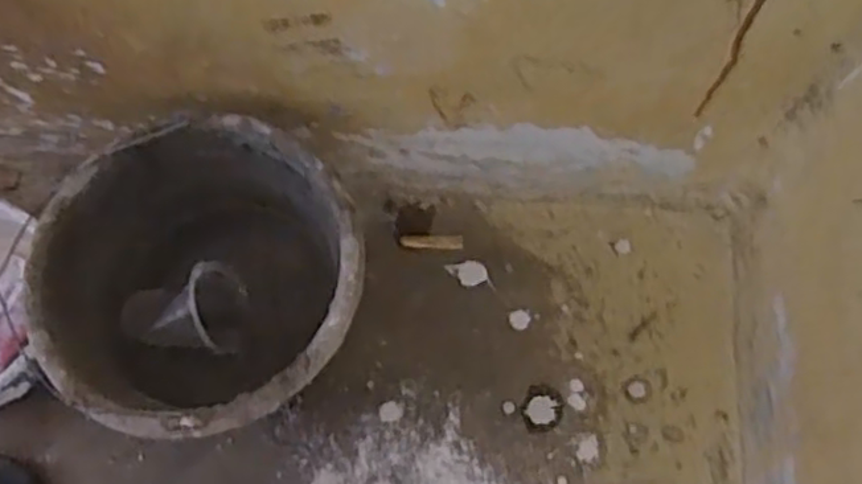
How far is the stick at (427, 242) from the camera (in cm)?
79.7
